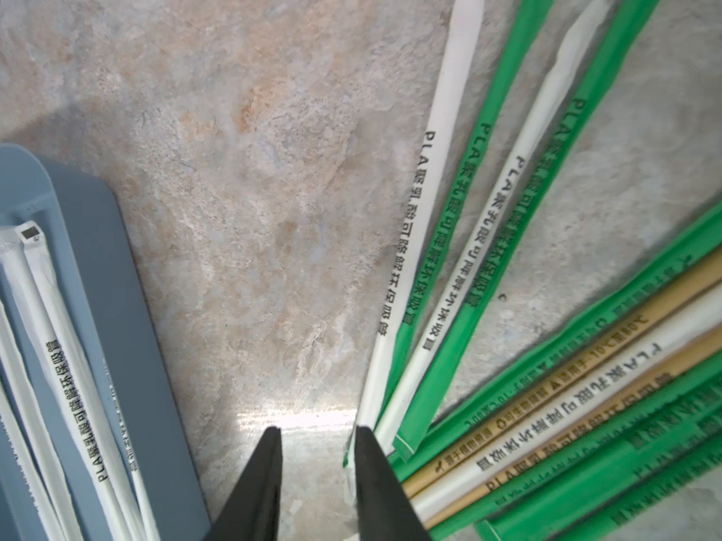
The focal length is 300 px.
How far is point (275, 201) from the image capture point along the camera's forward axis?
0.16m

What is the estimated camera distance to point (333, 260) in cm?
15.6

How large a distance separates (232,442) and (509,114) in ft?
0.71

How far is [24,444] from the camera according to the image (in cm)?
18.3

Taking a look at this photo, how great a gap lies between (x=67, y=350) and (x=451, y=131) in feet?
0.81

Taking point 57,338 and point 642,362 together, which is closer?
point 642,362

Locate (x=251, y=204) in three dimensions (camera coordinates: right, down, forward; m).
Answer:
(-0.059, -0.033, 0.157)

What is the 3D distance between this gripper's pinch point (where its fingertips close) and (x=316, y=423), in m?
0.08

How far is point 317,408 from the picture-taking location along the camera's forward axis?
0.17 meters

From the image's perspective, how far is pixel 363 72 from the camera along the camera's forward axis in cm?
14.6

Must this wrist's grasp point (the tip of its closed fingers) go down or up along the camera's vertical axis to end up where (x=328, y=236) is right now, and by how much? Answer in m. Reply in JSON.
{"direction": "up", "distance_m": 0.067}

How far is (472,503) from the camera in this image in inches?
6.26

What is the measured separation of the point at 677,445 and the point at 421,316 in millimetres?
115

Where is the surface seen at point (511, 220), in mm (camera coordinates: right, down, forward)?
(65, -20, 142)

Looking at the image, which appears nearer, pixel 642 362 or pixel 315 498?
pixel 642 362

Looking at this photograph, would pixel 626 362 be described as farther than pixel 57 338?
No

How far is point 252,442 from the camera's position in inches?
6.81

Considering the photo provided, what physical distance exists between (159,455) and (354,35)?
8.70 inches

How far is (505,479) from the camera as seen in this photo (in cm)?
15.5

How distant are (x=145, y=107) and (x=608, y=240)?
23.9 centimetres

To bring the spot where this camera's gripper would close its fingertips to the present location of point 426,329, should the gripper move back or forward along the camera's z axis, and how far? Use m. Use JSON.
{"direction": "forward", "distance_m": 0.057}

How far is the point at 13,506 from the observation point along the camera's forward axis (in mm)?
198

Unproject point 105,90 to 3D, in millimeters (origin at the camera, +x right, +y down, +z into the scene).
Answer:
(-148, -97, 161)

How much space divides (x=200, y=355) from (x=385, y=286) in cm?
11.4

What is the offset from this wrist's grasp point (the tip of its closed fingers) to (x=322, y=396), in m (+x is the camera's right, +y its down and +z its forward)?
(-0.012, 0.014, 0.071)
